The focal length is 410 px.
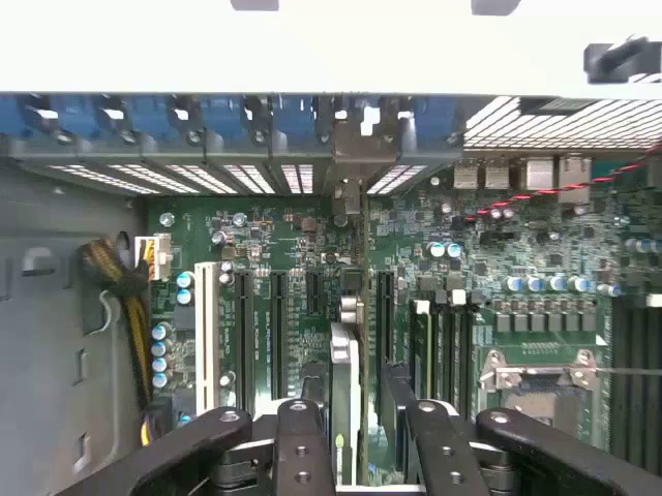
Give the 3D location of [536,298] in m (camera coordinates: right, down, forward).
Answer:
(0.124, 0.027, 0.244)

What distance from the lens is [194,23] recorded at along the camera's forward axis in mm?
86

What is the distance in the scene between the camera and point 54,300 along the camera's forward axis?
160mm

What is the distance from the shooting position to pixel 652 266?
24.6cm

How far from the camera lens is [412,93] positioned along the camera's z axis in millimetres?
90

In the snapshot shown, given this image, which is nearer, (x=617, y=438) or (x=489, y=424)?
(x=489, y=424)

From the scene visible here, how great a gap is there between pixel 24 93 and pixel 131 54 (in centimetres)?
2.5

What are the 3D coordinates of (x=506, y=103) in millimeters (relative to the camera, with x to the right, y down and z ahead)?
(62, -52, 142)

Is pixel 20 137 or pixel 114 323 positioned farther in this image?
pixel 114 323

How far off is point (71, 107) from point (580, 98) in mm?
132

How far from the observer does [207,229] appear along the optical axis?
0.236 metres

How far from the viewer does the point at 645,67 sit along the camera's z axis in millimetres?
92

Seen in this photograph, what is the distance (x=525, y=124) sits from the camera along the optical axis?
6.54 inches

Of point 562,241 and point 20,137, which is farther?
point 562,241

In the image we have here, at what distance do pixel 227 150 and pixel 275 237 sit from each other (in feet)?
0.367

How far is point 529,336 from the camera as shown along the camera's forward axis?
0.801ft

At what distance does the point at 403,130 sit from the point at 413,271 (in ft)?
0.413

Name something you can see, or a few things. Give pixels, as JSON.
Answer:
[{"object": "gpu", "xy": [343, 397]}]
